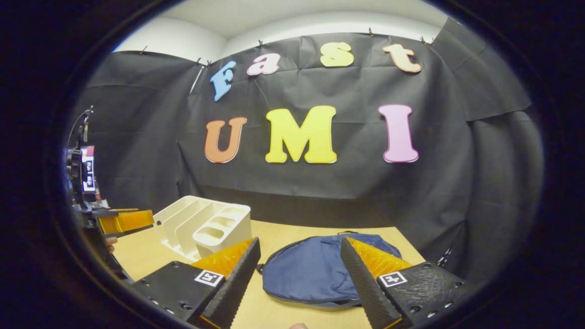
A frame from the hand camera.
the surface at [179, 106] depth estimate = 105 centimeters
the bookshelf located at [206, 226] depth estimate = 40 centimeters
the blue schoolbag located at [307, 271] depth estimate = 34 centimeters
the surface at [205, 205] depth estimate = 59 centimeters
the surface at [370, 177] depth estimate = 67 centimeters
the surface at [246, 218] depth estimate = 50 centimeters
